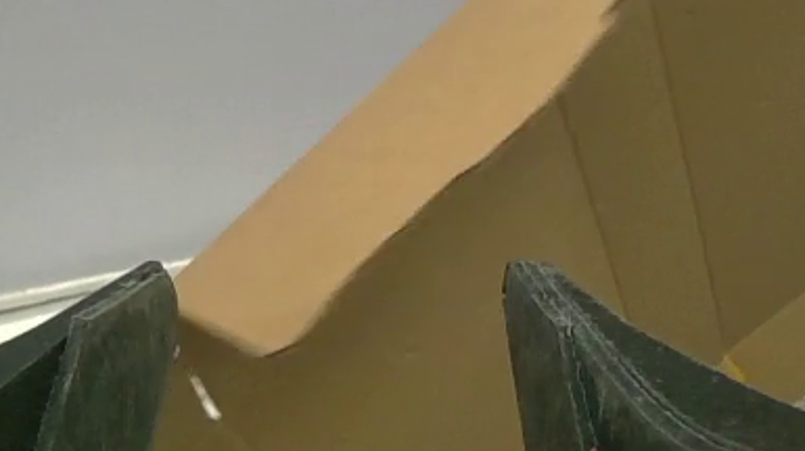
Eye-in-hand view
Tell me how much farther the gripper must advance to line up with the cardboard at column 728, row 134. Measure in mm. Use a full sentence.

To be level with the cardboard at column 728, row 134, the gripper must still advance 188 mm.

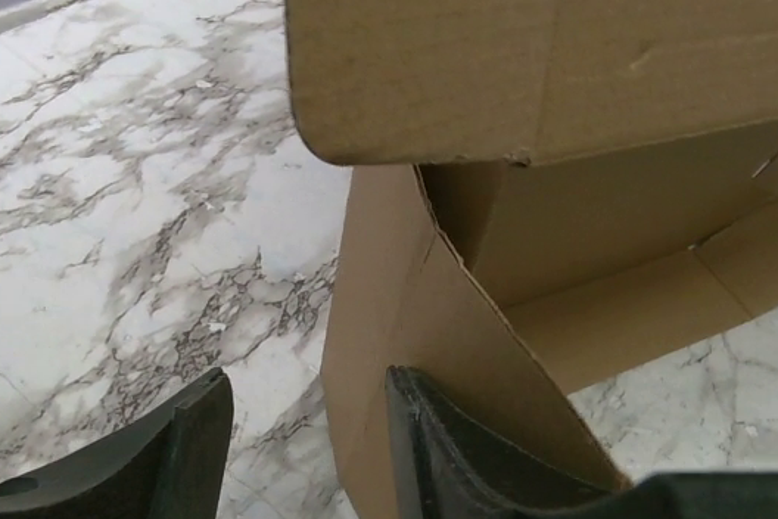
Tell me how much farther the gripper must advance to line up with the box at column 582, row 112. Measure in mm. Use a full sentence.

To be level with the box at column 582, row 112, the gripper must still advance 9 mm.

